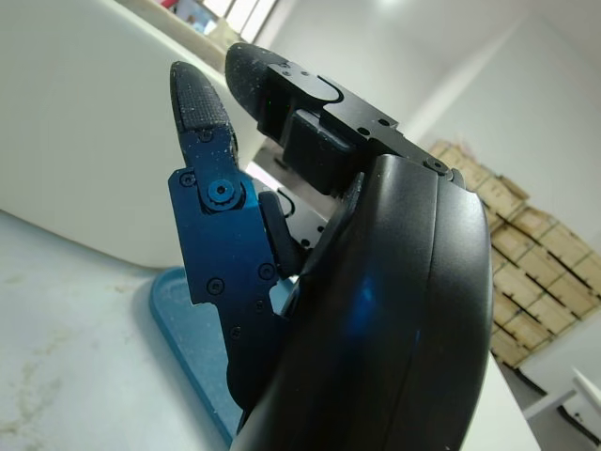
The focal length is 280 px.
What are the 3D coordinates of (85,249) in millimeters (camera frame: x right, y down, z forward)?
(-174, 25, 238)

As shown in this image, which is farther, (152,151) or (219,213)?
(152,151)

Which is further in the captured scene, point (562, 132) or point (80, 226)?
point (562, 132)

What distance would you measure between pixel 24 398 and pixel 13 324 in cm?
4.8

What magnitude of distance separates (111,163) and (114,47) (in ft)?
0.265

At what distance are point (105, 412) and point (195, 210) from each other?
16.9 cm

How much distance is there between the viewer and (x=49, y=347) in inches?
6.77

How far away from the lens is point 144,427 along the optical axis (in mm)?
170

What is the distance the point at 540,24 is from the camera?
95.34 inches

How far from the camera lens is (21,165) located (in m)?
0.204

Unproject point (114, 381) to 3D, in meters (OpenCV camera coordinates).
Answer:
(-0.113, 0.103, 0.179)

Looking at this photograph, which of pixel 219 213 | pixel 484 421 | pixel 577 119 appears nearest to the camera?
pixel 219 213

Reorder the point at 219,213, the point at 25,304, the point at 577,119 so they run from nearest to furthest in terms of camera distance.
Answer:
1. the point at 219,213
2. the point at 25,304
3. the point at 577,119

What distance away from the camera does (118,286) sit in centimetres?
23.0

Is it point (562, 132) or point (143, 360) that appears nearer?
point (143, 360)

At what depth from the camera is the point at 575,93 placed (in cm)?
238.2

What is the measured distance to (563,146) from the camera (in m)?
2.435

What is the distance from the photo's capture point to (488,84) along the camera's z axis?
2.568 m

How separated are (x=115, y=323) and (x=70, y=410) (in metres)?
0.060

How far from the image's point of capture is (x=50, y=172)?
0.688 ft

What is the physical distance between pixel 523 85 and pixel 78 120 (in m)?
3.411

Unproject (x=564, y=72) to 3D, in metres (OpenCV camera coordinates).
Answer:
(2.425, -1.306, 2.403)

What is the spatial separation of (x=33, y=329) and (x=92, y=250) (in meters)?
0.080
